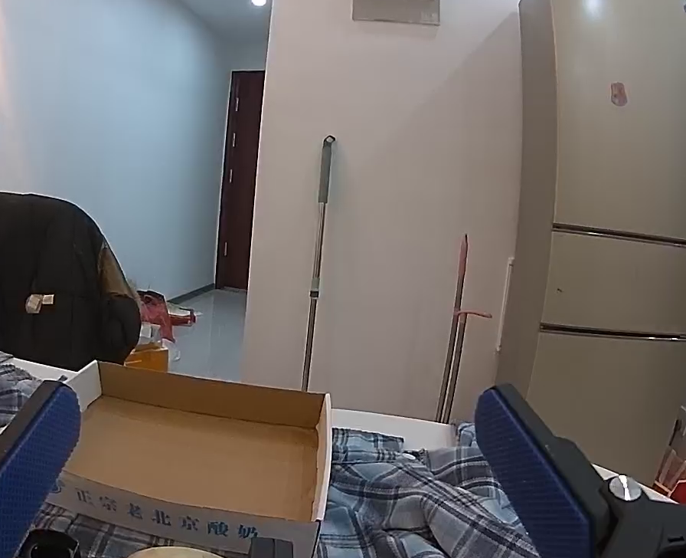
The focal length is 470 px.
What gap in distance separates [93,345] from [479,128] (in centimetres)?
148.8

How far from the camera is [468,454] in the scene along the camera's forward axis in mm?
380

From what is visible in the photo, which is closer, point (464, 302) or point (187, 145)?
point (464, 302)

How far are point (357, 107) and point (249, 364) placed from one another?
102.7cm

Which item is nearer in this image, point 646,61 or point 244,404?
point 244,404

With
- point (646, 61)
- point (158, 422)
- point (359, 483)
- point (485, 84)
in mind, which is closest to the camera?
point (359, 483)

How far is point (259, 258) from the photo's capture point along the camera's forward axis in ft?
5.570

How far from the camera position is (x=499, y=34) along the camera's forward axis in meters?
1.470

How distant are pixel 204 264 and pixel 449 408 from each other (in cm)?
331.9

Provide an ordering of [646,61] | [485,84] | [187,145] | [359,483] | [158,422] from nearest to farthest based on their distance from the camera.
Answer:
[359,483] → [158,422] → [646,61] → [485,84] → [187,145]

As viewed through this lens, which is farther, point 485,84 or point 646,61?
point 485,84

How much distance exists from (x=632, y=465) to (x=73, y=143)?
114.18 inches

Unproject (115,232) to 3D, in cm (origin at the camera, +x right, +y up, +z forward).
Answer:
(-146.4, 29.1, 279.0)

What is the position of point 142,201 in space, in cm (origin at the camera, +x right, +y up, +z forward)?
(-140.7, 53.9, 308.2)

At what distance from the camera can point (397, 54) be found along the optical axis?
153.9cm

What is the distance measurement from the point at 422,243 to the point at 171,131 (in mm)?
2547

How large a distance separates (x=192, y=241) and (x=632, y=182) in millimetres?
3595

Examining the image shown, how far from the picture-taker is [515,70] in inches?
58.34

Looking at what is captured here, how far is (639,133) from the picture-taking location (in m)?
0.998

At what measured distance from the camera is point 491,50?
4.870ft

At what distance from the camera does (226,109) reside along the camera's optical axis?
4.278 m

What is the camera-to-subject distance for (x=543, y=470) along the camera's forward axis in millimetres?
82

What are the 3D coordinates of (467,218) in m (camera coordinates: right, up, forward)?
(0.432, 0.203, 1.578)
